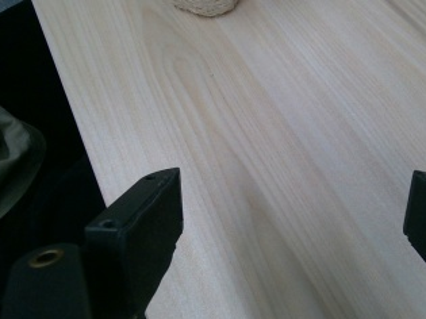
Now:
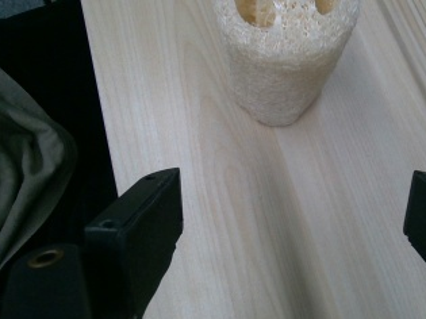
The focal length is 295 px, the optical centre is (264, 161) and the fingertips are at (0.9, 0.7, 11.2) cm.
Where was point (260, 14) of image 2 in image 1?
out of view
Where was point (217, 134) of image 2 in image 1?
[162, 37]
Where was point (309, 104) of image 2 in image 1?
out of view
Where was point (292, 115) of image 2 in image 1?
[230, 1]
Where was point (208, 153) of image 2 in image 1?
[156, 53]
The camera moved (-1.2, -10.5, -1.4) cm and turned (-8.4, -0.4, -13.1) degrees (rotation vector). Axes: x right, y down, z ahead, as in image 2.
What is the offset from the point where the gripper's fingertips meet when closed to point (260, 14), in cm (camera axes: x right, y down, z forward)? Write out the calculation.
Match in image 1: out of view, so can't triangulate
Depth ≈ 12.0 cm
Right of the camera = (x - centre x) * depth / focal length = (260 - 264) * 12.0 / 295 = -0.2 cm
Down from the camera = (y - centre y) * depth / focal length = (14 - 161) * 12.0 / 295 = -6.0 cm
Offset = (right, down, depth) - fingertips = (-0.2, -6.0, 12.0) - (0.9, 0.7, 11.2) = (-1.1, -6.7, 0.8) cm
Between the fingers? no
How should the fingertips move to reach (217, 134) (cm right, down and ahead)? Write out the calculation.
Match in image 1: (162, 37)
Lens distortion: small
Corrected for the turn = (162, 37) rotated by (8.4, 0.4, 13.1) degrees = (194, -39)
Parallax in y = -39 - 134 = -173 px
Pixels from centre = -39 - 161 = -200 px
Depth = (focal length * move down - pixels from centre * move ahead) / parallax = (295 * (-10.5) - (-200) * (-1.4)) / (-173) = (-3097.5 - 280) / (-173) = -3377.5 / (-173) = 19.5 cm
Right of the camera = (x - centre x) * depth / focal length = (217 - 264) * 19.5 / 295 = -3.1 cm
Down from the camera = (y - centre y) * depth / focal length = (134 - 161) * 19.5 / 295 = -1.8 cm
Offset = (right, down, depth) - fingertips = (-3.1, -1.8, 19.5) - (0.9, 0.7, 11.2) = (-4.0, -2.5, 8.3) cm
Between the fingers? no
